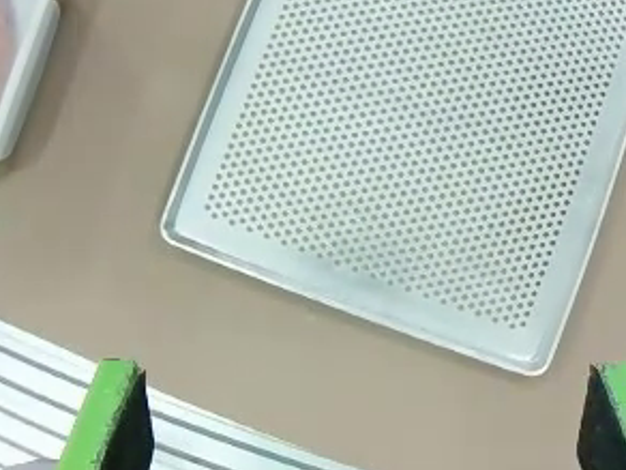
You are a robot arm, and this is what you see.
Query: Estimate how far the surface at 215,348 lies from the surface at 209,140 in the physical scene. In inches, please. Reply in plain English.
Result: In the real scene, the surface at 209,140 and the surface at 215,348 are separated by 6.1 in, point to point.
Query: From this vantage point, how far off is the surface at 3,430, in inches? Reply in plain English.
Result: The estimated depth of the surface at 3,430 from the camera is 28.9 in.
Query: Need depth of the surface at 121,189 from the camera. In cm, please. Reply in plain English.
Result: Along the camera's viewing axis, the surface at 121,189 is 58.0 cm out.
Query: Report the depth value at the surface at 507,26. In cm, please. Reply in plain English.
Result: The surface at 507,26 is at a depth of 56.2 cm.
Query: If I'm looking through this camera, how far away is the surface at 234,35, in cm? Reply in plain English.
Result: The range from the camera to the surface at 234,35 is 56.2 cm.
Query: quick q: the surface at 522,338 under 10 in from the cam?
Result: nope
